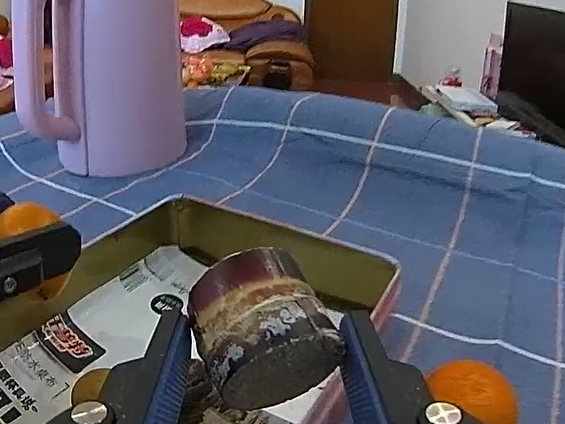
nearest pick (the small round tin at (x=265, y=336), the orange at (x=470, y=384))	The small round tin.
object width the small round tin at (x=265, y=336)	0.031 m.
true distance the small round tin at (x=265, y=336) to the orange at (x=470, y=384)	0.119 m.
